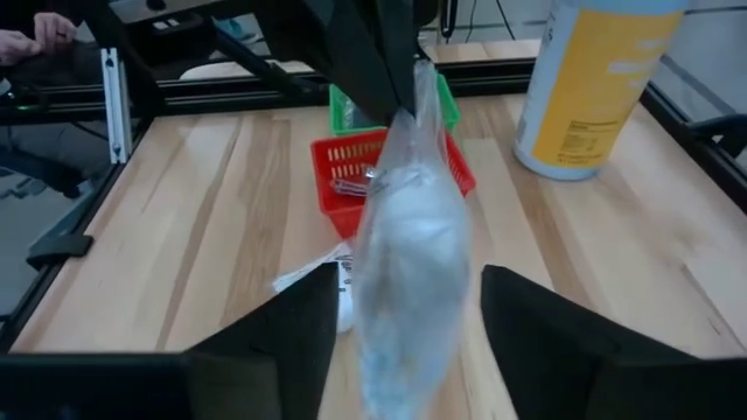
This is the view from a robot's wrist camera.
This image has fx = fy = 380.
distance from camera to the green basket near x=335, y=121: 0.452 m
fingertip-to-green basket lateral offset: 0.056 m to the left
